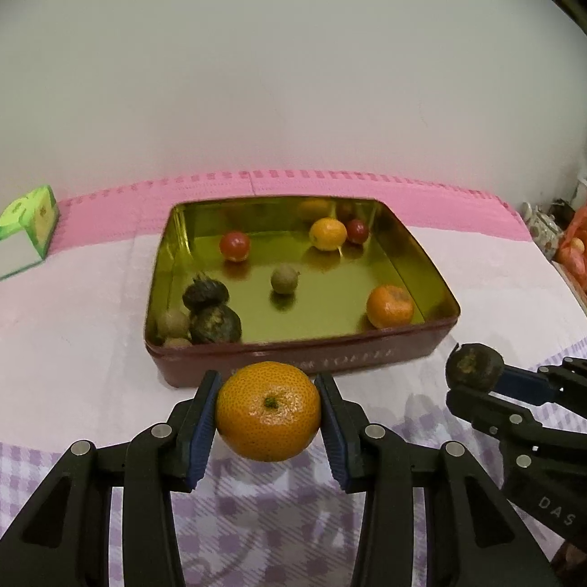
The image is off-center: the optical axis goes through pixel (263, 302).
<question>Where would the orange mandarin be in the camera's coordinate system (x forward, y right, z up)? Give x, y, z in centimeters.</question>
<answer>9.1, 0.0, -3.6</answer>
